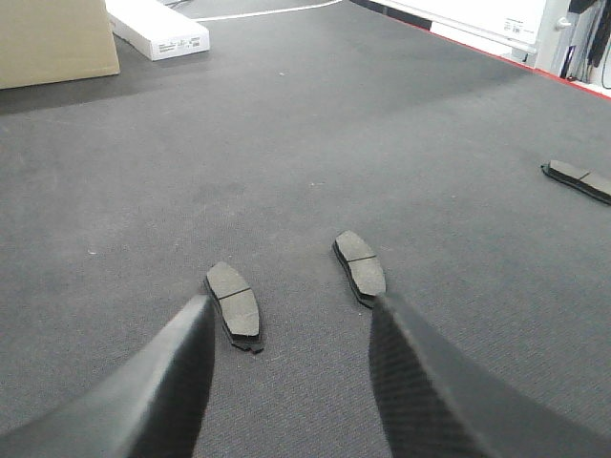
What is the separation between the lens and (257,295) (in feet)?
1.514

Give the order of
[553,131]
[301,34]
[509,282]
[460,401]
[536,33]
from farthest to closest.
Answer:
1. [301,34]
2. [536,33]
3. [553,131]
4. [509,282]
5. [460,401]

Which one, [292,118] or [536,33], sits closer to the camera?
[292,118]

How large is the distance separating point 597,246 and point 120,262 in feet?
1.706

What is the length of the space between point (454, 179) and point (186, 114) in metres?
0.451

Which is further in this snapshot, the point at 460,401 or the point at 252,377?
the point at 252,377

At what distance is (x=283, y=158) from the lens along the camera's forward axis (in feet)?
2.236

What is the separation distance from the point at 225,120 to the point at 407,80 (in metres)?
0.390

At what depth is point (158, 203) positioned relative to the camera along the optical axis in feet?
1.935

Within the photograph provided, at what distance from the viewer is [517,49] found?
1.043 m

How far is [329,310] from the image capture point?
1.466ft

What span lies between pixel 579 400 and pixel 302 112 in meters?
0.586

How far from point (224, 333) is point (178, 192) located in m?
0.247

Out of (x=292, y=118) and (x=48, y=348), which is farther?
(x=292, y=118)

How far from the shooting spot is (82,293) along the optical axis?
18.30 inches

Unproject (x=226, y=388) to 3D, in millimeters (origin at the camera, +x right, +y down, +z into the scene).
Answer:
(-54, 146, 380)

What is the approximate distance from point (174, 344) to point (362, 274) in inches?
15.10

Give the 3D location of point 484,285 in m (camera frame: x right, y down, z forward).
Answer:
(0.192, 0.078, 0.474)

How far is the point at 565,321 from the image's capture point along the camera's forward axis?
1.440 feet

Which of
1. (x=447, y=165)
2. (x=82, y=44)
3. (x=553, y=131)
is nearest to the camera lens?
(x=447, y=165)

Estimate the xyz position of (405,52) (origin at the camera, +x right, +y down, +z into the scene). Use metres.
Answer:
(0.258, -0.361, 1.088)

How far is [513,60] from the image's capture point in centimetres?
104.6

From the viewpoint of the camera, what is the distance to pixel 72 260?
1.651ft
